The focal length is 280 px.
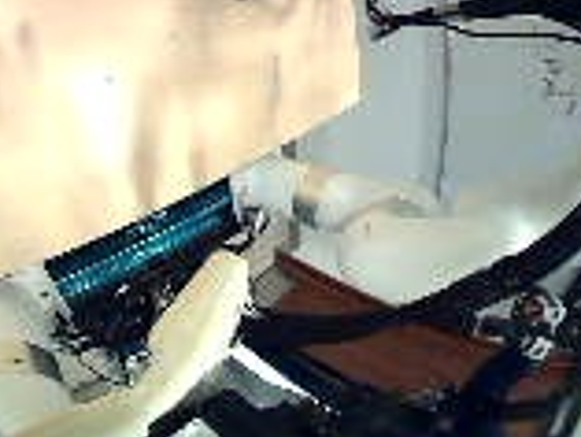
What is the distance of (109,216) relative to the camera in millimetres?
303

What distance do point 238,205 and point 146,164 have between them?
0.226m

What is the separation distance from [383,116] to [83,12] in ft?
3.907

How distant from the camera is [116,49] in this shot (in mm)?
220

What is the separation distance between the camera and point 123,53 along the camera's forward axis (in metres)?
0.228

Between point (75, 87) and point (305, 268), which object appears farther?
point (305, 268)

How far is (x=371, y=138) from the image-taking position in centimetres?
126.3

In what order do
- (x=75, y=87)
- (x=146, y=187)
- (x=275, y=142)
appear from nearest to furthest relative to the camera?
(x=75, y=87), (x=146, y=187), (x=275, y=142)

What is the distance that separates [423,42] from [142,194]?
1073 mm

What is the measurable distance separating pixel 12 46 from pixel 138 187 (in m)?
0.216

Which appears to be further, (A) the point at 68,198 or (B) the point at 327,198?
(B) the point at 327,198

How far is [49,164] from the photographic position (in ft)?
0.735

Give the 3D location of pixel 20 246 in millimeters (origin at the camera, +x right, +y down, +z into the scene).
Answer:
(-282, 65, 235)

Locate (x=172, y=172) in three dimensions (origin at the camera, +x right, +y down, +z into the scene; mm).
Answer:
(-152, -53, 346)

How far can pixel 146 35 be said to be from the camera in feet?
0.776

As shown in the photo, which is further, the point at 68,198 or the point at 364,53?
the point at 364,53

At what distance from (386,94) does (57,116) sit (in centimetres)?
117.5

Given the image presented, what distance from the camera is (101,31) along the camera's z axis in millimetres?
199

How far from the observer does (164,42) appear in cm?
25.8

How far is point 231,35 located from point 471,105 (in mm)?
985

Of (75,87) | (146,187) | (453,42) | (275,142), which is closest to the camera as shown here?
(75,87)

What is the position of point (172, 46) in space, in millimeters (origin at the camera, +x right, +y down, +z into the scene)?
(-139, -196, 267)

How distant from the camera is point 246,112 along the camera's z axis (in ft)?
1.325
